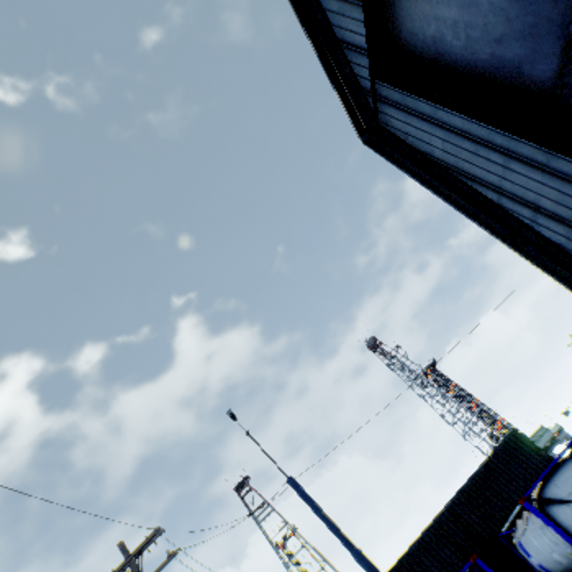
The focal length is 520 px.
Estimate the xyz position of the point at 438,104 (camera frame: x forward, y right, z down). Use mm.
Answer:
(12343, 3515, -4241)

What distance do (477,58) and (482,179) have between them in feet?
9.84

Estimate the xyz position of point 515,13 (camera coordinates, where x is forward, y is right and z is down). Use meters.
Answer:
(10.16, 4.34, -5.19)

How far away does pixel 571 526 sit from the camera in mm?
16457

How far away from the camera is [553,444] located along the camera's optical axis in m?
72.5

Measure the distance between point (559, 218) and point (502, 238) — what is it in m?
1.65

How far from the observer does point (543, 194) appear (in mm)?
12172

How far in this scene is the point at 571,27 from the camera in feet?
31.4

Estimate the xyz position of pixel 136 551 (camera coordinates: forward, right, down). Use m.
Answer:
(14.83, -4.28, 7.56)

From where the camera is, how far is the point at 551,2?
9516 millimetres

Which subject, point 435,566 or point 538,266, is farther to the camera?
point 435,566

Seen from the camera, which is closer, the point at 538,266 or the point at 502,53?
the point at 502,53

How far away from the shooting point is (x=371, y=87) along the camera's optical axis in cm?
1390

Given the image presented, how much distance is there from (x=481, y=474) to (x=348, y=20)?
2689 cm

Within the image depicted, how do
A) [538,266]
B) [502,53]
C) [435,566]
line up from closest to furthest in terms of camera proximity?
[502,53] < [538,266] < [435,566]

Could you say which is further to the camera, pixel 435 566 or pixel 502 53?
pixel 435 566

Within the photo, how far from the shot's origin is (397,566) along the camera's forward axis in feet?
96.3

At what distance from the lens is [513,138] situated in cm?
1166

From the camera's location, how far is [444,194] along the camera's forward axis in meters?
14.4

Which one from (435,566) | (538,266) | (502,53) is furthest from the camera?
(435,566)

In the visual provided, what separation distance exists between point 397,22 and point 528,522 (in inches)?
660

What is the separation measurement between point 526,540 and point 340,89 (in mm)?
17418

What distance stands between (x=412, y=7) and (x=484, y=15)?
1.83m
